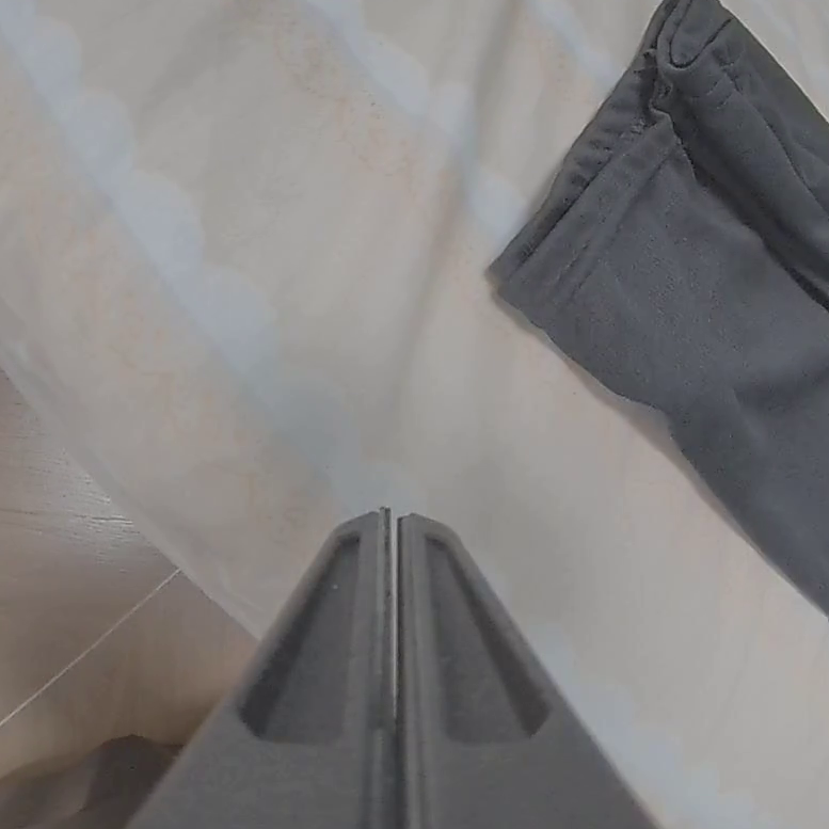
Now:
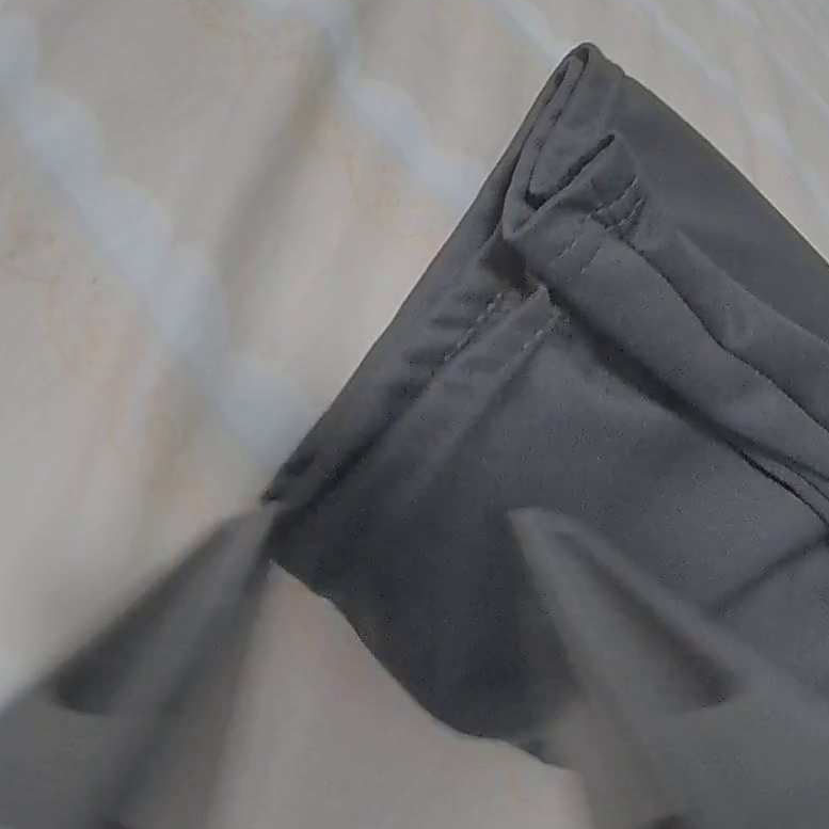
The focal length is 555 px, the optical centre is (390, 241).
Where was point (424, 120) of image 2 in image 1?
[582, 25]
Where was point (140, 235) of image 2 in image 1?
[403, 75]
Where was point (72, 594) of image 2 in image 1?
[368, 330]
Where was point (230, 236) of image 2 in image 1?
[466, 84]
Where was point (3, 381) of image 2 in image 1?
[310, 167]
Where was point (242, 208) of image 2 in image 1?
[471, 67]
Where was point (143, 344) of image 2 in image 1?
[414, 150]
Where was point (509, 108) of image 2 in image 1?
[637, 26]
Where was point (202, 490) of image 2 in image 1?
[461, 256]
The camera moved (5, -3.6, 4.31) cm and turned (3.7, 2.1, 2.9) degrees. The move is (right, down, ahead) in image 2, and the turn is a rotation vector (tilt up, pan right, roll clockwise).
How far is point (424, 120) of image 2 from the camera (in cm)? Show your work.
In image 1: (582, 25)
Lens distortion: too large to triangulate
Depth by eye ~ 15.3 cm
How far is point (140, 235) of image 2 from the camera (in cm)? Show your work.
In image 1: (403, 75)
Lens distortion: too large to triangulate
Depth by eye ~ 11.4 cm
